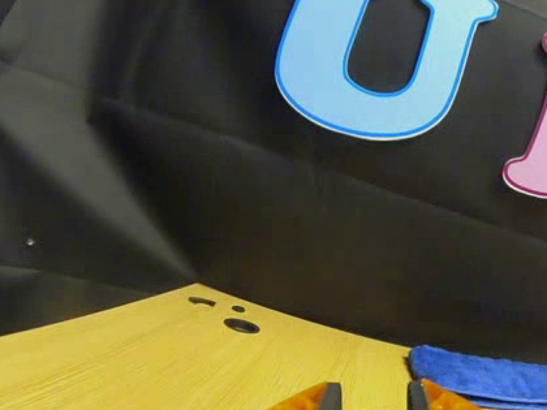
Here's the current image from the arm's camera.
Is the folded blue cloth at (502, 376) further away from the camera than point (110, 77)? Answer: Nope.
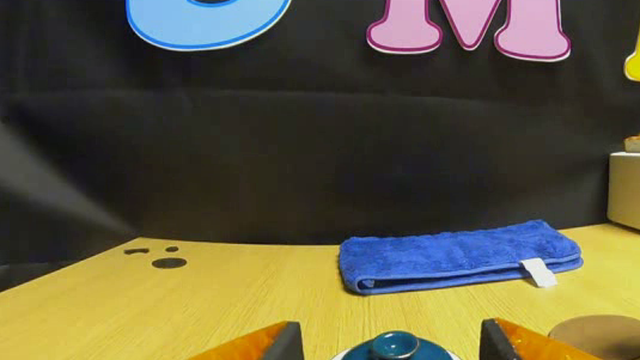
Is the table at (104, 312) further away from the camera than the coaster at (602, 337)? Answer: Yep.
